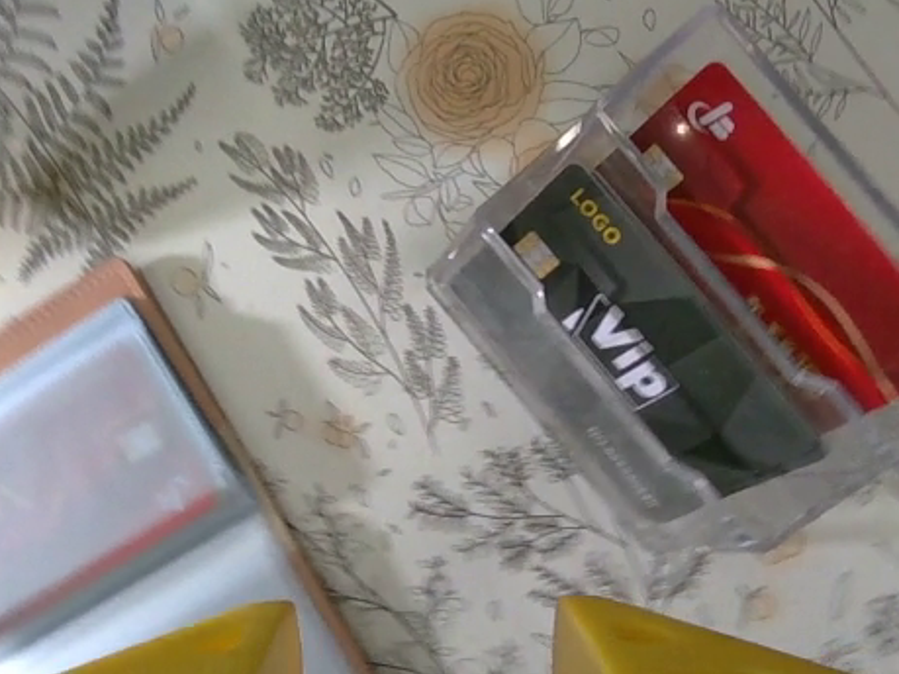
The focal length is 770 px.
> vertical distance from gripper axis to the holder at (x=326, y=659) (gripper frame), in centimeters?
down 10 cm
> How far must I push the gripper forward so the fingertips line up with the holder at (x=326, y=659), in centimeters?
about 9 cm
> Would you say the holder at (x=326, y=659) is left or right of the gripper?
left
